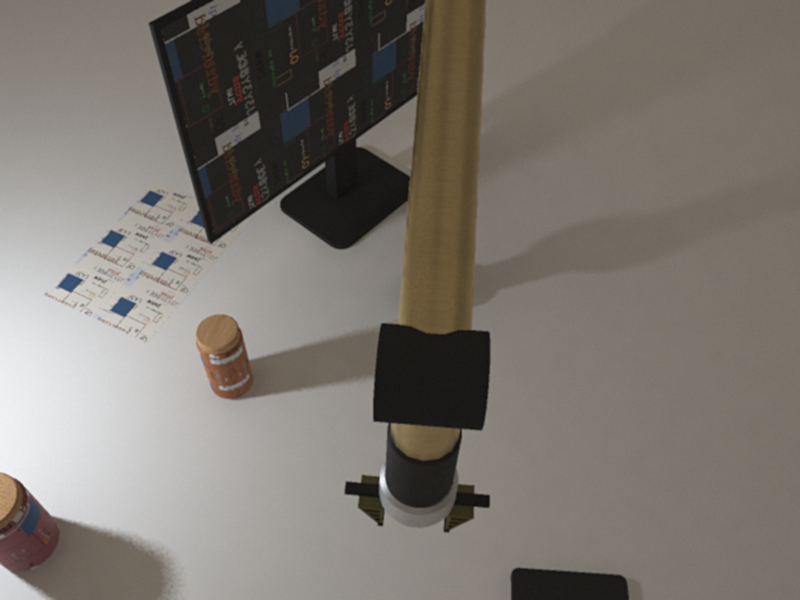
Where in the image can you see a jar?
(224,356)

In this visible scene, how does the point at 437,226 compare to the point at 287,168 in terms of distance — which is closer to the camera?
the point at 437,226

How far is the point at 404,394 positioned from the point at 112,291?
36.87 inches

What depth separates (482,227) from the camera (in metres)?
1.377

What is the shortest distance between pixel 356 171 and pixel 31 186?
0.601m

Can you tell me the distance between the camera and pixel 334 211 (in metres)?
1.380

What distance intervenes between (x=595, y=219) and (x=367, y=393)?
54.5 cm

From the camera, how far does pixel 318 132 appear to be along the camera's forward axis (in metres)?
1.223

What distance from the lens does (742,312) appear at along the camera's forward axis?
127.3 cm

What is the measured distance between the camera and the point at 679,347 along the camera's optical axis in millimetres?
1229

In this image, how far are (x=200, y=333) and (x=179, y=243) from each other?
1.094 ft

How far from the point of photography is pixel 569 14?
5.854ft

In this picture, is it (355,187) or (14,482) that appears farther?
(355,187)

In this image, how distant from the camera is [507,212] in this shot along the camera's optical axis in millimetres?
1400

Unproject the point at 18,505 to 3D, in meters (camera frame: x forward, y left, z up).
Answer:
(0.913, 0.453, -0.244)

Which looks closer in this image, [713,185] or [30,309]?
[30,309]

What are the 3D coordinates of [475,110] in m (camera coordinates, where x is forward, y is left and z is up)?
(0.571, -0.056, 0.141)

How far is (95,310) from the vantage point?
125.1 centimetres
